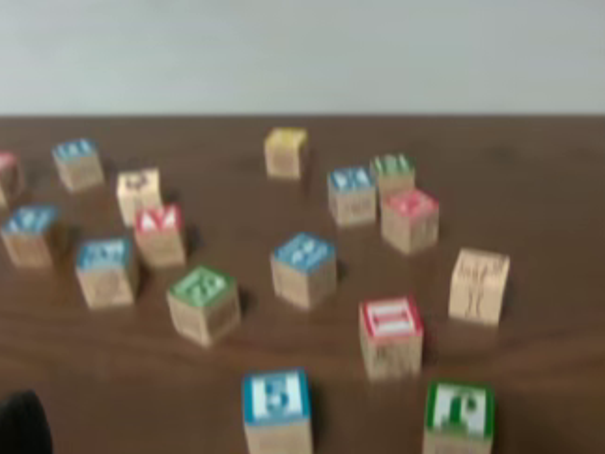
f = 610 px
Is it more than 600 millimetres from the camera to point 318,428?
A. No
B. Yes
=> A.
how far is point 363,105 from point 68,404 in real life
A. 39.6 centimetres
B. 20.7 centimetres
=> A.
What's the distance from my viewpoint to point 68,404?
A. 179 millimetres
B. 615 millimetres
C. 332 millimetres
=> C.
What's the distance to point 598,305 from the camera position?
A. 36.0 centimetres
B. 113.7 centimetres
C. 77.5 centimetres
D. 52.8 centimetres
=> A.
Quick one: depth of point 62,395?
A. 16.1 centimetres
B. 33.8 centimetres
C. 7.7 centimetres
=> B.
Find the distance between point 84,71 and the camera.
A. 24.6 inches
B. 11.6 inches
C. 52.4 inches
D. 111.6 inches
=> A.
